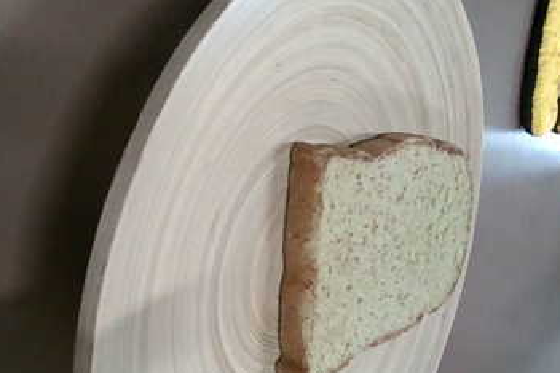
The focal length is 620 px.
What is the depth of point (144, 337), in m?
0.20
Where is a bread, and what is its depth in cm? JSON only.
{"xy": [378, 209], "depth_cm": 30.8}
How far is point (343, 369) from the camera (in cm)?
34.3
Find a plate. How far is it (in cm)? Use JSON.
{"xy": [337, 42], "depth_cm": 26.6}
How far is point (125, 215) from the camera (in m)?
0.17
